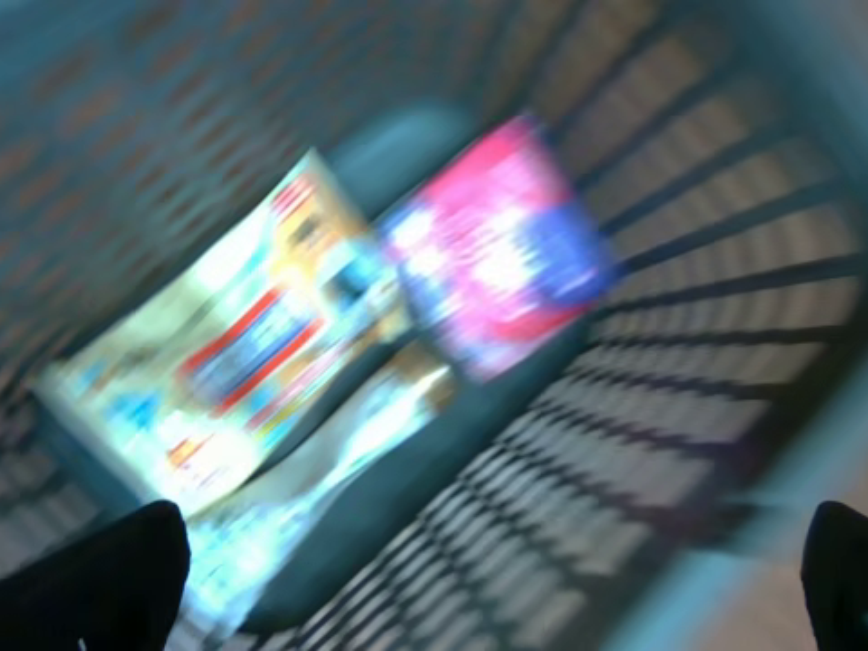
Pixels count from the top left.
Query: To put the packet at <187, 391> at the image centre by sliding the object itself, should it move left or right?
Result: Right
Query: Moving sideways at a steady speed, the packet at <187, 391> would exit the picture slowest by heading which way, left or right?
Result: Right
